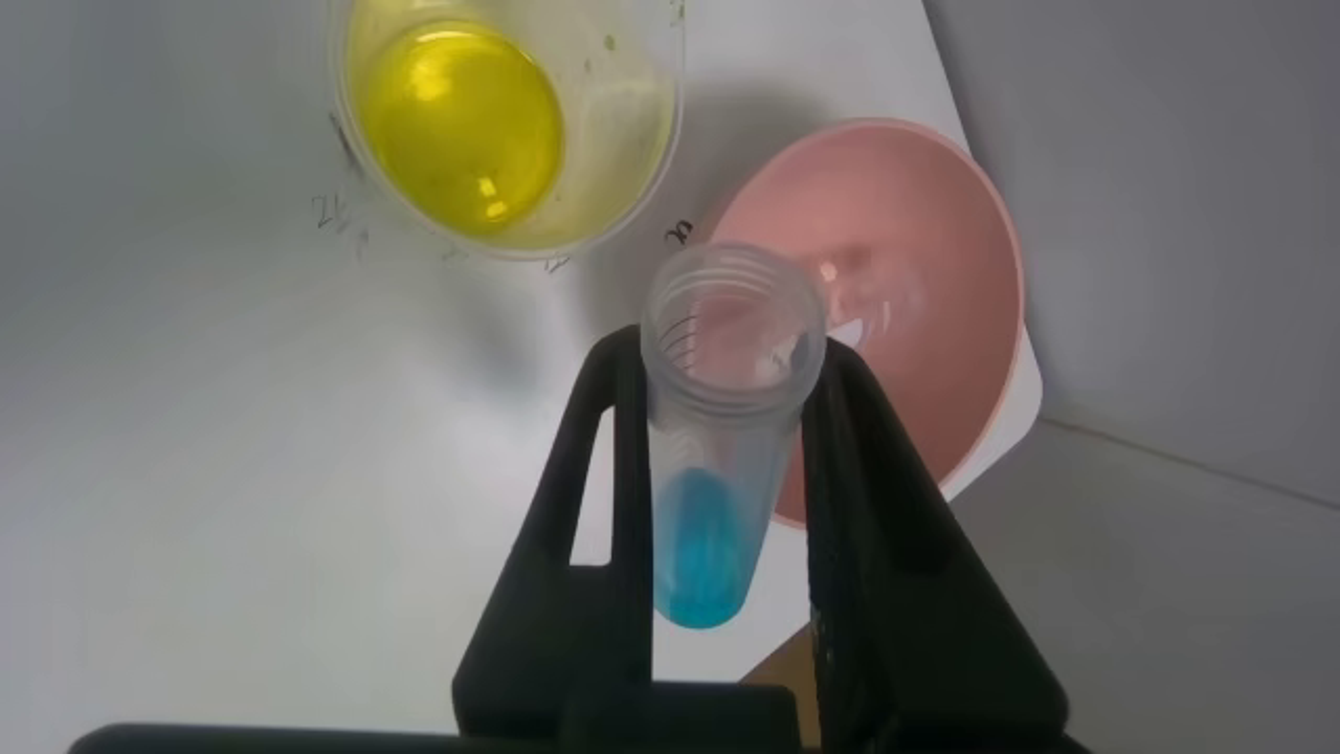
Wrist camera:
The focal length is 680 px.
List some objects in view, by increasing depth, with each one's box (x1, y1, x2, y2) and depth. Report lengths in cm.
- yellow liquid: [354, 21, 563, 237]; 24.2 cm
- clear plastic cup: [329, 0, 685, 260]; 26.2 cm
- pink bowl: [708, 119, 1024, 484]; 28.9 cm

